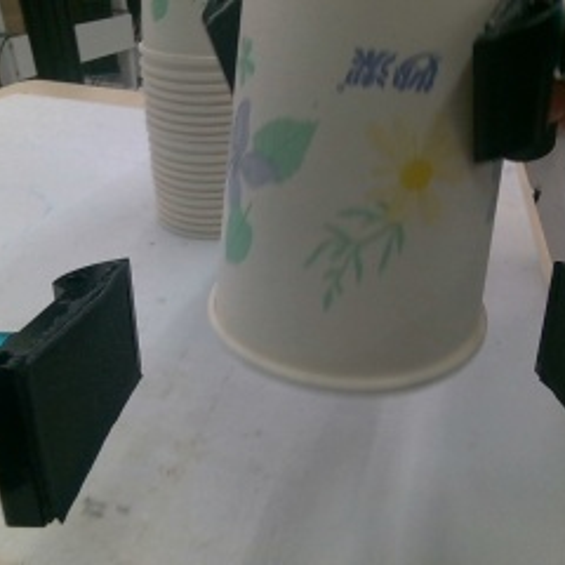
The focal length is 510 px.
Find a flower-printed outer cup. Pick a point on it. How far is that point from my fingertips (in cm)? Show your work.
Where the fingertips would meet: at (335, 315), depth ≈ 11.4 cm
Flower-printed outer cup: at (344, 307), depth ≈ 9.4 cm
Ahead = object depth - fingertip depth = 9.4 - 11.4 = -2.0 cm
Right of the fingertips ≈ 0.0 cm
Down from the fingertips ≈ -0.3 cm
Total distance = √(ahead² + right² + down²) = √((-2.0)² + 0.0² + (-0.3)²) = 2.0 cm
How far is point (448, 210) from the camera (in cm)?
9.1
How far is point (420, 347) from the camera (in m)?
0.100
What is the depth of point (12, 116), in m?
0.475
